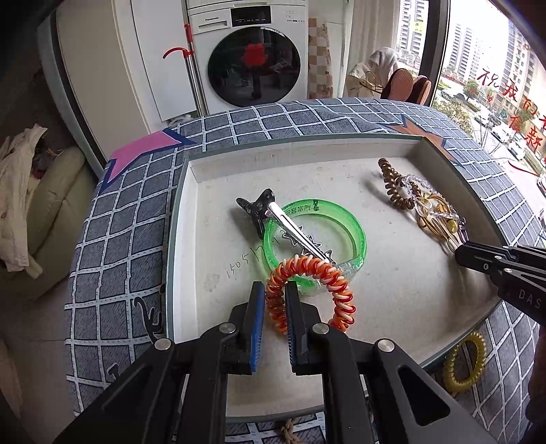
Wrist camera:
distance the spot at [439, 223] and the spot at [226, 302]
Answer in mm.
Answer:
200
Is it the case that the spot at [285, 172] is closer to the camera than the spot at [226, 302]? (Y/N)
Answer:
N
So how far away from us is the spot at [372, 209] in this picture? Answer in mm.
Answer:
176
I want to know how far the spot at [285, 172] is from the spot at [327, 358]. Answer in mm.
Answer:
180
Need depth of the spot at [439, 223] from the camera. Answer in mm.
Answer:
157
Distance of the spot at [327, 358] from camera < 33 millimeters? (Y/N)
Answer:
N
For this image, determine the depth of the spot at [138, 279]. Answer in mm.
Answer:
151
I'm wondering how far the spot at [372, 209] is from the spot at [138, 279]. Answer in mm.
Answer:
216
